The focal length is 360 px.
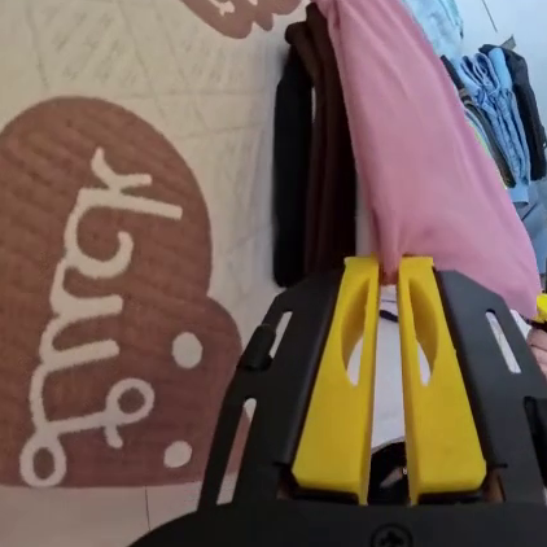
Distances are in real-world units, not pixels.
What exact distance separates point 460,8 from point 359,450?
98.45 inches

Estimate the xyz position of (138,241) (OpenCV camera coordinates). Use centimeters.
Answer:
(-5.6, -1.2, 14.7)

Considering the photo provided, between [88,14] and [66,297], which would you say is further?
[88,14]

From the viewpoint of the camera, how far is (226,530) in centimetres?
5.2

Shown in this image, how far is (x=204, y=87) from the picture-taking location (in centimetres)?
19.6

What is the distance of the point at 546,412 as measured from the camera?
0.059m

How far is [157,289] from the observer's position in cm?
15.0

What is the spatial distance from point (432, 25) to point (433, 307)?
75.91 inches

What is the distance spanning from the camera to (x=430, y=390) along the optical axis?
0.072 meters

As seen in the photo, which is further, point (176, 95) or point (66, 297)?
point (176, 95)

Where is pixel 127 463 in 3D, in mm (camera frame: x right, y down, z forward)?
(-62, 73, 132)

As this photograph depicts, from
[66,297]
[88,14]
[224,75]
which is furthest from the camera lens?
[224,75]

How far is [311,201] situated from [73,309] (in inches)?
4.89

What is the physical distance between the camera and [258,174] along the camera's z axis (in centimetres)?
21.5

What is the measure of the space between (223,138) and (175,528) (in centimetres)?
18.6

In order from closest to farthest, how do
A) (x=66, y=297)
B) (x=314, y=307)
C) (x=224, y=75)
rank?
(x=314, y=307) → (x=66, y=297) → (x=224, y=75)

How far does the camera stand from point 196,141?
0.599 ft

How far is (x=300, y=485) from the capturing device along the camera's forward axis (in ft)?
0.210

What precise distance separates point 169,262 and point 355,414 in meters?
0.110

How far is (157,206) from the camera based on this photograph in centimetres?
15.7

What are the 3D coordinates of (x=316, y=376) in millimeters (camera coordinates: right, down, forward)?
(9, 24, 82)

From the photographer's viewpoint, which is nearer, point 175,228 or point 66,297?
point 66,297

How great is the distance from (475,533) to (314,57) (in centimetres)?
26.9
